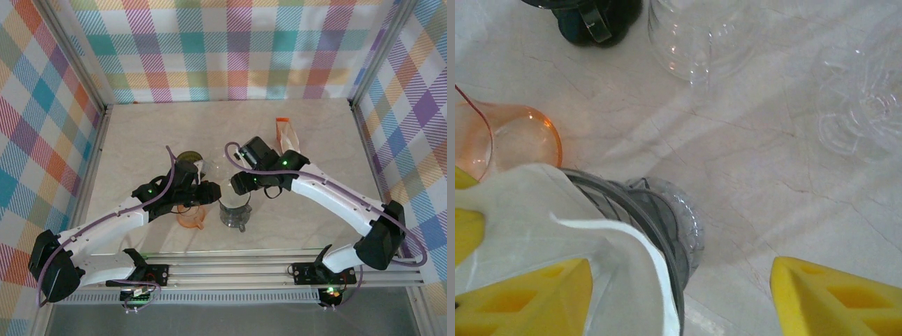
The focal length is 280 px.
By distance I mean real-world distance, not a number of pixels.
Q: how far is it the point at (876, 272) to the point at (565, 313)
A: 0.28 m
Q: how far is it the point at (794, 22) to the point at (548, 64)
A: 0.26 m
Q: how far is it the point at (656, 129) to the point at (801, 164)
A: 0.14 m
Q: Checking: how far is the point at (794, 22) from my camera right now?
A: 0.27 m
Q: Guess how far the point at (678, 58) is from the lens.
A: 0.28 m
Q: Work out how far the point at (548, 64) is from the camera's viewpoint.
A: 0.29 m
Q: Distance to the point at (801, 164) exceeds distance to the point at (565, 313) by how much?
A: 0.19 m
